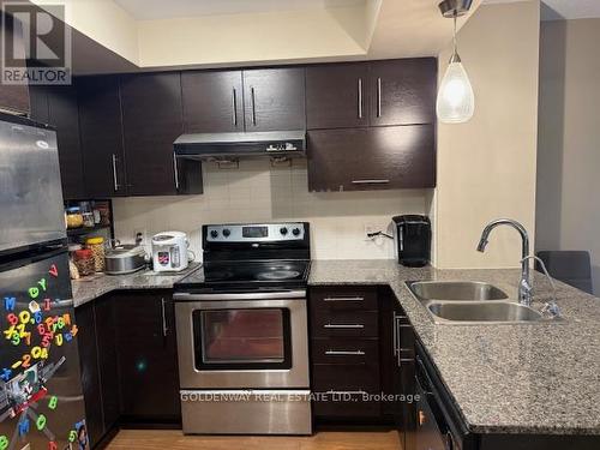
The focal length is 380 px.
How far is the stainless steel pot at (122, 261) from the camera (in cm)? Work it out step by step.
Opposite edges: (104, 259), (146, 259)
Actual size ≈ 27.5 cm
Size in the image = 146 - 104 = 42 px
Depth = focal length * actual size / size in the image = 380 * 27.5 / 42 = 248.8 cm
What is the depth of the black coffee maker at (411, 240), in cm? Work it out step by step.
Opposite edges: (411, 214), (411, 267)
Actual size ≈ 33.8 cm
Size in the image = 267 - 214 = 53 px
Depth = focal length * actual size / size in the image = 380 * 33.8 / 53 = 242.3 cm
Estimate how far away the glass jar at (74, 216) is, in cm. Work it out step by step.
Opposite edges: (74, 206), (74, 228)
Actual size ≈ 14.6 cm
Size in the image = 228 - 206 = 22 px
Depth = focal length * actual size / size in the image = 380 * 14.6 / 22 = 252.2 cm
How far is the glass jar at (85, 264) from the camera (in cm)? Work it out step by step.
Opposite edges: (83, 247), (83, 276)
Actual size ≈ 19.1 cm
Size in the image = 276 - 247 = 29 px
Depth = focal length * actual size / size in the image = 380 * 19.1 / 29 = 250.3 cm
